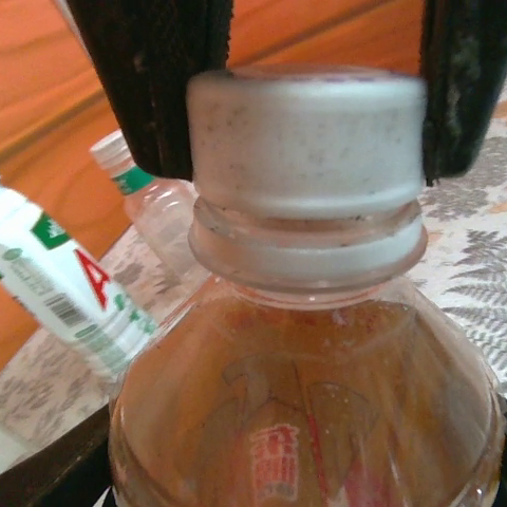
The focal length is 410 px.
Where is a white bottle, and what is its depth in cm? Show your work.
Location: (20, 245)
Edge pixels: (13, 295), (69, 237)
Apparent size = √((69 − 13)² + (295 − 237)²) = 81 px
True size ≈ 5.5 cm
Distance = focal length × true size / apparent size = 410 × 5.5 / 81 = 27.8 cm
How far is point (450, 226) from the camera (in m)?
0.327
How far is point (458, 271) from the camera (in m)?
0.286
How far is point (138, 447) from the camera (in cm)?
6.1
